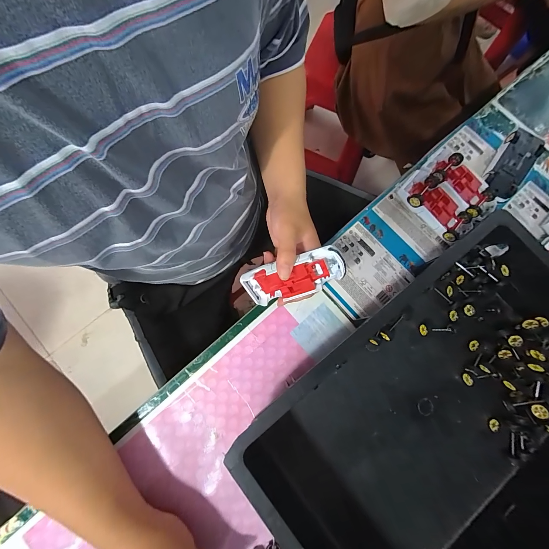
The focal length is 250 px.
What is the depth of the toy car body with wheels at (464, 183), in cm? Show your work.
Edges: (437, 166), (481, 215)
Real size ≈ 10.7 cm
Size in the image = √((481 - 437)² + (215 - 166)²) = 66 px
Depth = focal length · real size / size in the image = 250 · 10.7 / 66 = 40.5 cm
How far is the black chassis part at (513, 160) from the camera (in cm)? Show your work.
Edges: (532, 135), (490, 194)
Real size ≈ 11.8 cm
Size in the image = √((532 - 490)² + (194 - 135)²) = 72 px
Depth = focal length · real size / size in the image = 250 · 11.8 / 72 = 41.0 cm
